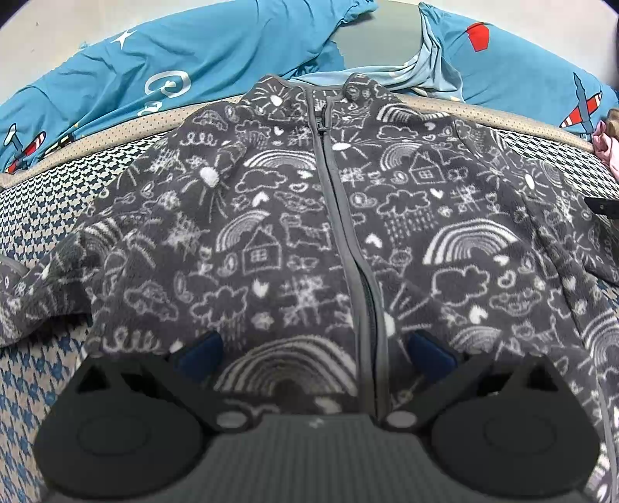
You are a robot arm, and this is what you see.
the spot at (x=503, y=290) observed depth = 160 mm
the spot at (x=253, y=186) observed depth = 219 mm
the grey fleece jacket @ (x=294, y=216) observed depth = 196 mm
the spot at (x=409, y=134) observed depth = 274 mm
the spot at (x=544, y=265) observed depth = 158 mm
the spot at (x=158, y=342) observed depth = 139 mm
